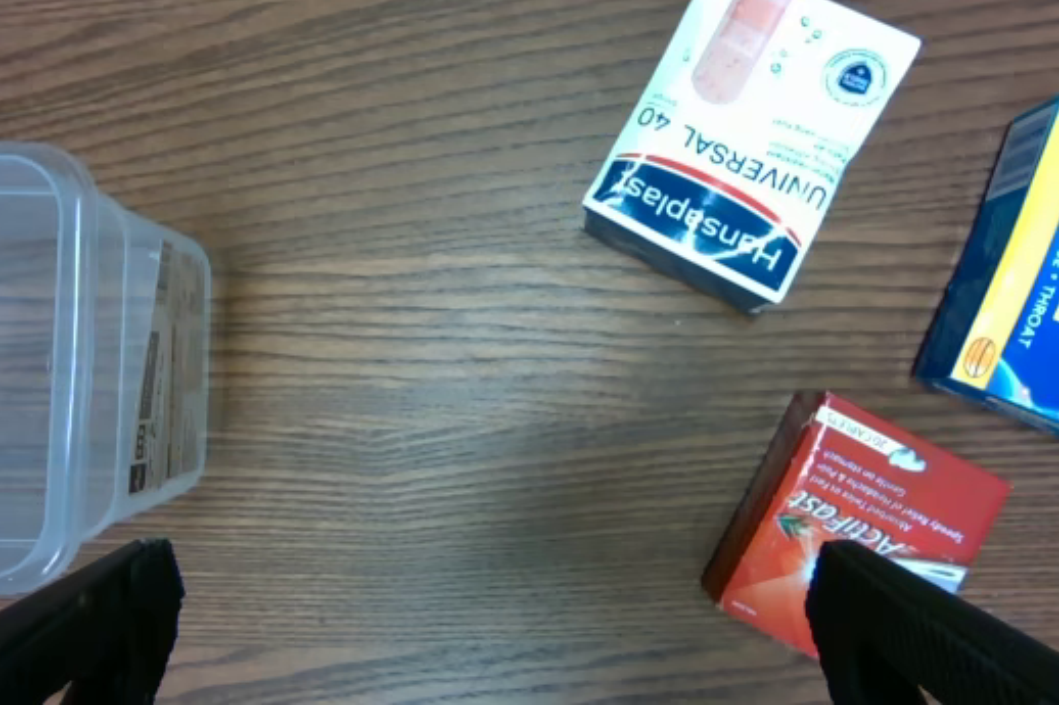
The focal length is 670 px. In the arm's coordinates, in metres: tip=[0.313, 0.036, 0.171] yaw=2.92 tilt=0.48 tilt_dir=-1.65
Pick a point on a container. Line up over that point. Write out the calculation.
Container: at (25, 295)
Going straight down, the gripper lands at: (519, 437)
Offset right in the picture ≈ -0.225 m
Offset up in the picture ≈ 0.061 m
Picture right, in the arm's axes = (cos(yaw), sin(yaw)) = (cos(2.92), sin(2.92)) = (-0.976, 0.220)
Picture up, in the arm's axes = (-sin(yaw), cos(yaw)) = (-0.220, -0.976)
Move = offset right × picture right + offset up × picture up = -0.225 × (-0.976, 0.220) + 0.061 × (-0.220, -0.976) = (0.206, -0.109) m
Goal = tip + move = (0.313, 0.036) + (0.206, -0.109) = (0.519, -0.073) m
Distance to move = √(0.206² + (-0.109)²) = 0.233 m
Already lined up (within 0.02 m)? 0.233 ≥ 0.02, so no
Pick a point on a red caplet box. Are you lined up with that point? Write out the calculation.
Red caplet box: at (855, 481)
Going straight down, the gripper lands at: (519, 437)
Offset right in the picture ≈ 0.118 m
Offset up in the picture ≈ -0.010 m
Picture right, in the arm's axes = (cos(yaw), sin(yaw)) = (cos(2.92), sin(2.92)) = (-0.976, 0.220)
Picture up, in the arm's axes = (-sin(yaw), cos(yaw)) = (-0.220, -0.976)
Move = offset right × picture right + offset up × picture up = 0.118 × (-0.976, 0.220) + (-0.010) × (-0.220, -0.976) = (-0.113, 0.036) m
Goal = tip + move = (0.313, 0.036) + (-0.113, 0.036) = (0.200, 0.072) m
Distance to move = √((-0.113)² + 0.036²) = 0.119 m
Lined up (within 0.02 m)? 0.119 ≥ 0.02, so no
